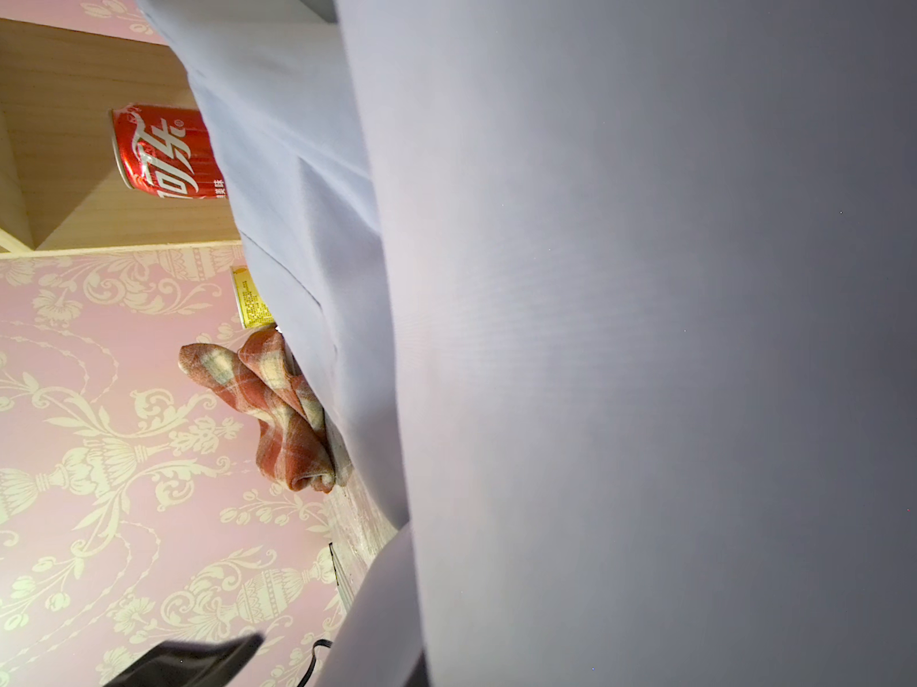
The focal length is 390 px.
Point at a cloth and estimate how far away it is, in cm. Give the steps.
Pixel: (292, 454)
Endpoints: (204, 343), (318, 490)
Apparent size = sqrt((318 - 204)**2 + (490 - 343)**2) = 186 px
Physical size ~ 24.0 cm
Depth = focal length * physical size / apparent size = 390 * 24.0 / 186 = 50.3 cm
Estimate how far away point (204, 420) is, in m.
0.64
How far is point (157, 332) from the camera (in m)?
0.61
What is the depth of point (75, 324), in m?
0.56
